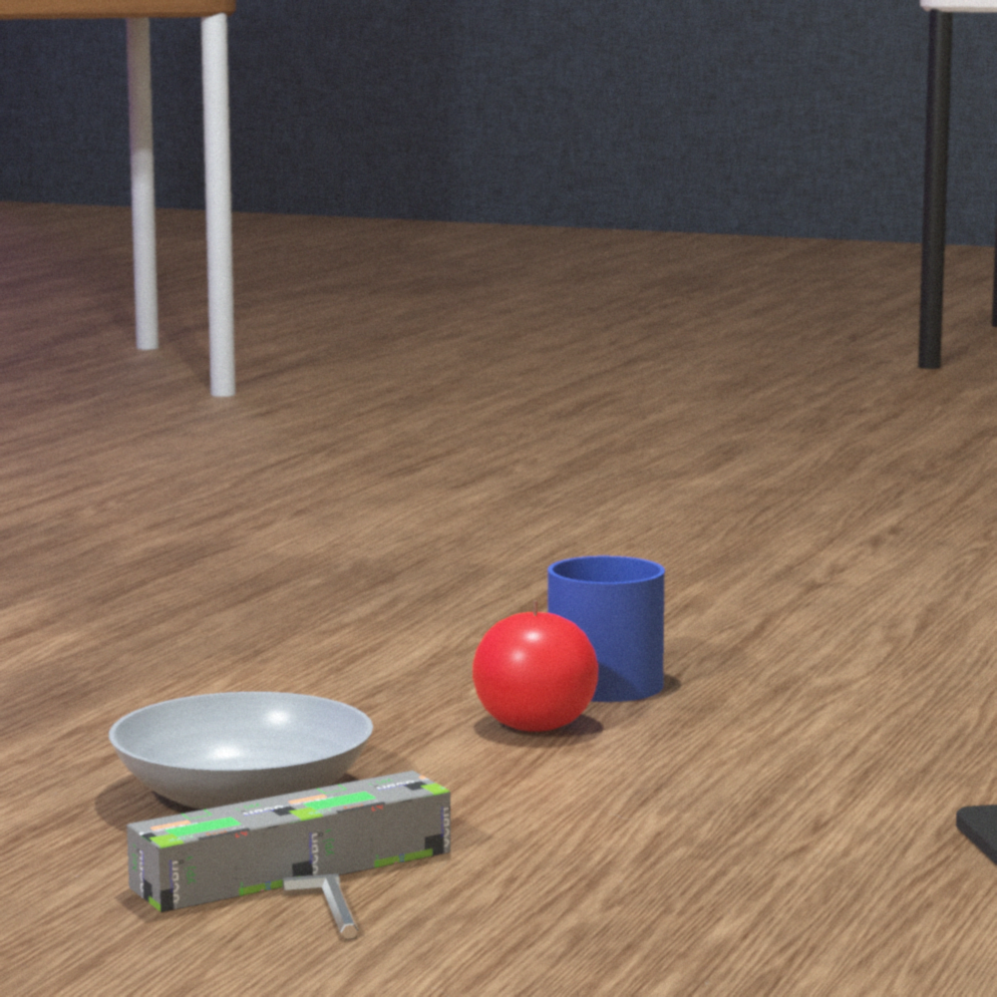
- Is the hex key at [332, 897] less than 3 feet from the camera? Return a boolean.
- False
- What distance separates the mug at [615, 619] from the camera? Spell it out.
- Six feet
- How far away from the viewer does the box at [287, 839] sit? Spell it out.
- Five feet
- From where this photo was taken, how far away is the bowl at [239, 745]? Spell it out.
- Five feet
- Which is farther from the spot the photo was taken from, the spot at [312, 791] or the spot at [940, 738]?
- The spot at [940, 738]
- How much further away from here is the spot at [513, 278] than the spot at [577, 635]? Spell it out.
- Eight feet
- Range to the spot at [636, 540]? Spell it out.
- Seven feet
